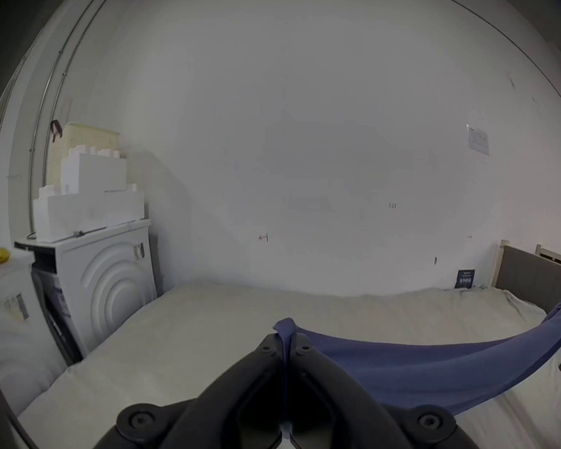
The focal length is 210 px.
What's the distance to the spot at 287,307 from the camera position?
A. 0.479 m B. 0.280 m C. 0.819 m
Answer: C
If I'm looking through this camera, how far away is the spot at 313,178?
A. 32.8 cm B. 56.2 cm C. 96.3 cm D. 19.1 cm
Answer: C
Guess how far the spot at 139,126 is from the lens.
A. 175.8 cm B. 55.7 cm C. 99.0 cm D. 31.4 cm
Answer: C
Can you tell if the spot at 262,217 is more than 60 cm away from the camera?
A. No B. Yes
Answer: B
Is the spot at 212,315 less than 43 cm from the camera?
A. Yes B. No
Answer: B
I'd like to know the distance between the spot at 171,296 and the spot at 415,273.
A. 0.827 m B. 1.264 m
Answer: B
